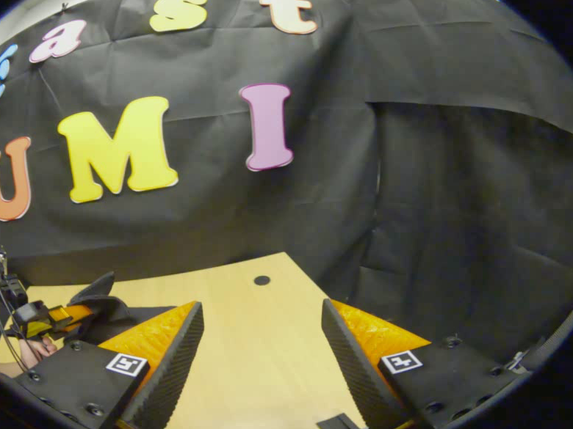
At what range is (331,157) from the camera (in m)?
0.782

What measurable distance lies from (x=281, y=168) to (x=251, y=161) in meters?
0.104

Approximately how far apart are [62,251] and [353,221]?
1056 mm

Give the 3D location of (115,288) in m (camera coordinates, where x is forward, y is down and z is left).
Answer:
(0.599, 0.292, 0.563)

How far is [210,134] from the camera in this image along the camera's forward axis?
58.2 cm

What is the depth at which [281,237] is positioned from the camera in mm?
827

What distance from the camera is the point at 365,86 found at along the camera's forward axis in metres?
0.713

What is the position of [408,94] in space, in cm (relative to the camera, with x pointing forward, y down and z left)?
(60.9, -44.4, -41.9)

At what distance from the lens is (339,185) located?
32.46 inches

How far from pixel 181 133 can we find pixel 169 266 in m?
0.482

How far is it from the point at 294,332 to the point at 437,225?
637 millimetres

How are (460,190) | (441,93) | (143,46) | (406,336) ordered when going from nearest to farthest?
(406,336), (143,46), (441,93), (460,190)

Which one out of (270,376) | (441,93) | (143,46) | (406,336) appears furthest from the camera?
(441,93)

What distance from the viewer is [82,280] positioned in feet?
1.835

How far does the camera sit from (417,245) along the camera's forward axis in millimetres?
814

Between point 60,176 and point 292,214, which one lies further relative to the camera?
point 292,214

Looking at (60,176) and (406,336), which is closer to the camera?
(406,336)

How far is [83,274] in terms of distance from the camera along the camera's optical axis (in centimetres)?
55.3

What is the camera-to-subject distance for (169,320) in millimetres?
107

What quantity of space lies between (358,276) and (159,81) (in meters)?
1.155

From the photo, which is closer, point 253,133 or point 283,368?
point 283,368

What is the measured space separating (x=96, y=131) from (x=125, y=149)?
0.111m

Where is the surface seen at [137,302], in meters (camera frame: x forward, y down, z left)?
(0.553, 0.306, 0.434)
